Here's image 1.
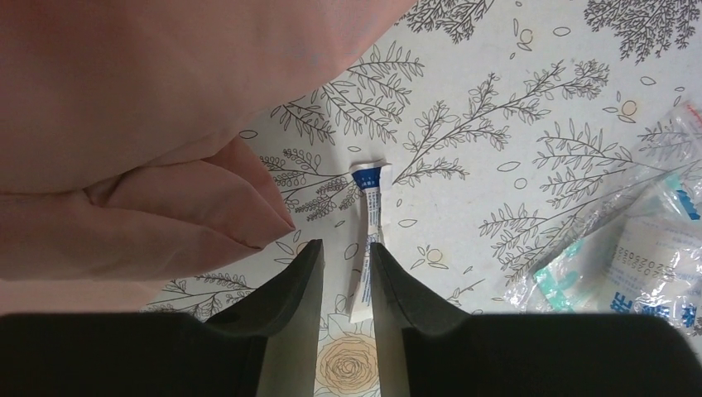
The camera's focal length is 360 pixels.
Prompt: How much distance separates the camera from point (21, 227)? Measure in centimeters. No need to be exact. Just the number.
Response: 8

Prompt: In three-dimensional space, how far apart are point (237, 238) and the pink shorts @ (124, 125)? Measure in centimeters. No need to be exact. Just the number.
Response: 5

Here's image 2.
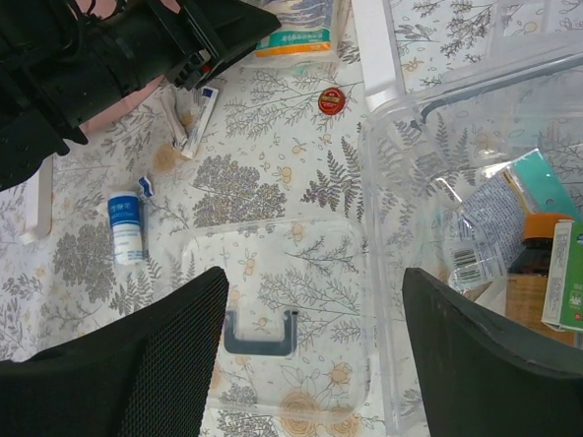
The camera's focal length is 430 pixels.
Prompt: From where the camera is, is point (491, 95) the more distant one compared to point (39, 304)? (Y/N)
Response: N.

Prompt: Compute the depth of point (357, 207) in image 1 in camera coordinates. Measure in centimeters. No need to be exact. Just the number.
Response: 17

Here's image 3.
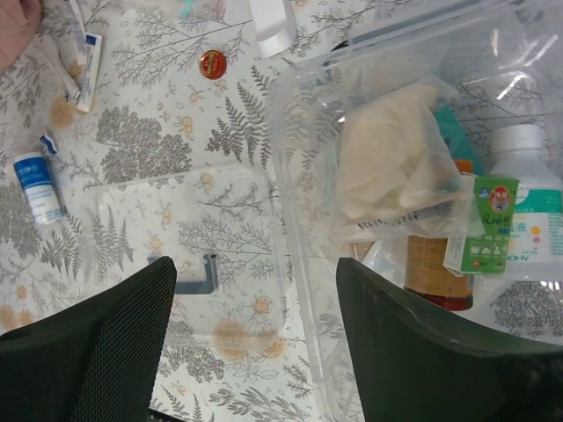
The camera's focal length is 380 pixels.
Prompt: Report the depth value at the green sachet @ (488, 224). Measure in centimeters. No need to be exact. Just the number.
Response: 23

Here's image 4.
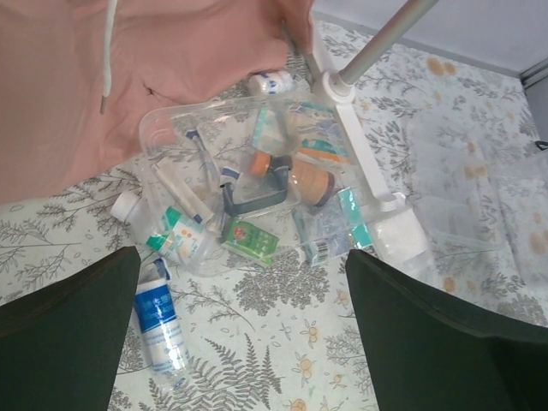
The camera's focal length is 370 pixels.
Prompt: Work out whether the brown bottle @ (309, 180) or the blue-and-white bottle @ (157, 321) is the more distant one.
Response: brown bottle

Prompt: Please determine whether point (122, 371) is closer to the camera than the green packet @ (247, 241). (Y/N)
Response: Y.

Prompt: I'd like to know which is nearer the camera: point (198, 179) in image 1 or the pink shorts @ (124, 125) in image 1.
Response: pink shorts @ (124, 125) in image 1

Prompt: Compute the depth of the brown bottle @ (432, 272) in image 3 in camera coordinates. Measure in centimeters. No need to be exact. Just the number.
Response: 25

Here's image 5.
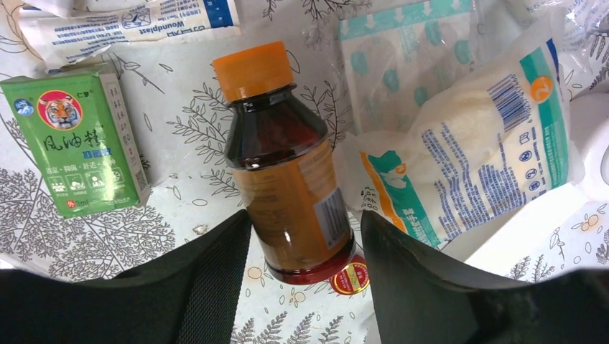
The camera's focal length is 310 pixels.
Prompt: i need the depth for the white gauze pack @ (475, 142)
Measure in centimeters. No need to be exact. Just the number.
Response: 13

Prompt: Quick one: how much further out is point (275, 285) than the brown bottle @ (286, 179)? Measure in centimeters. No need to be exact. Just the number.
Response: 8

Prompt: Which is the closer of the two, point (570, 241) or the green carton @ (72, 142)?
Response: green carton @ (72, 142)

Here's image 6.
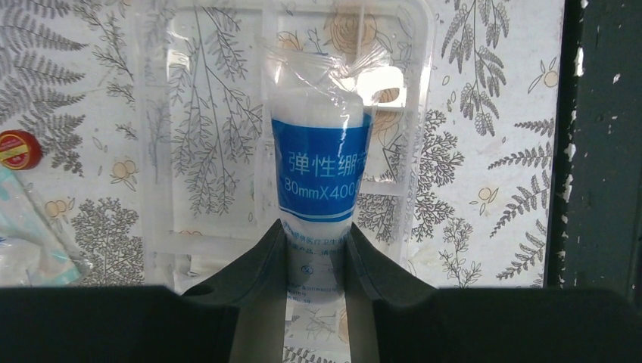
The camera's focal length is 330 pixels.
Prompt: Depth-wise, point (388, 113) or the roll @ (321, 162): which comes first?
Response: roll @ (321, 162)

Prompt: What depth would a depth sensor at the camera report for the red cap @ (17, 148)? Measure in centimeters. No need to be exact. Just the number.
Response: 21

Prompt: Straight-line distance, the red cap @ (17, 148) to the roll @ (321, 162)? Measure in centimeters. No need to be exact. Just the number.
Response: 22

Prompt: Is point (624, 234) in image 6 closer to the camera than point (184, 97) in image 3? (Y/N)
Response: Y.

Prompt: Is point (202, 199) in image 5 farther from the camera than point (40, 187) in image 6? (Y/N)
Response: N.

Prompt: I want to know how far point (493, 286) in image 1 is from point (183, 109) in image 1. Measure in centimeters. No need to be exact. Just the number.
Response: 17

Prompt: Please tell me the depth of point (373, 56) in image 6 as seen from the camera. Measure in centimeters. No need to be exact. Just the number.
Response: 19

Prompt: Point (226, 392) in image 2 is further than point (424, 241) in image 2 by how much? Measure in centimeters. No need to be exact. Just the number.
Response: 7

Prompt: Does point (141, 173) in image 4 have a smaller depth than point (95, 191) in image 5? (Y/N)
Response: N.

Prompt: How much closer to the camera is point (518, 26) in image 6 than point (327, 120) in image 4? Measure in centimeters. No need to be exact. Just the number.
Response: 30

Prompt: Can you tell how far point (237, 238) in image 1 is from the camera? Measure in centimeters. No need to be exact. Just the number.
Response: 12

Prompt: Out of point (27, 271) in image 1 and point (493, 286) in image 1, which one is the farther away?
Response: point (493, 286) in image 1

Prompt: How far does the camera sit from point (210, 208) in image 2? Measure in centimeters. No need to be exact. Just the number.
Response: 47

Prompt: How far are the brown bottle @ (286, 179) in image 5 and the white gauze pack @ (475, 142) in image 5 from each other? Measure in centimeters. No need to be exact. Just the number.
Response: 8

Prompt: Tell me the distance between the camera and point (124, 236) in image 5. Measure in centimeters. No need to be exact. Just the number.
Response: 16

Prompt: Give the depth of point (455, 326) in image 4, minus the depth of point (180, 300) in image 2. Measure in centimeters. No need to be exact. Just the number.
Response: -3

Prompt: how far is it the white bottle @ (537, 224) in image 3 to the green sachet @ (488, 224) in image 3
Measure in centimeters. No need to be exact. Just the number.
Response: 3

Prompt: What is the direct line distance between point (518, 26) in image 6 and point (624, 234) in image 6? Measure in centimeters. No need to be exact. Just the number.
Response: 14

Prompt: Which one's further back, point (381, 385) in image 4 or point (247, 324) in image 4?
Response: point (247, 324) in image 4

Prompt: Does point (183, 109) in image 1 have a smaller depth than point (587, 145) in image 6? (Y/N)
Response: Y.

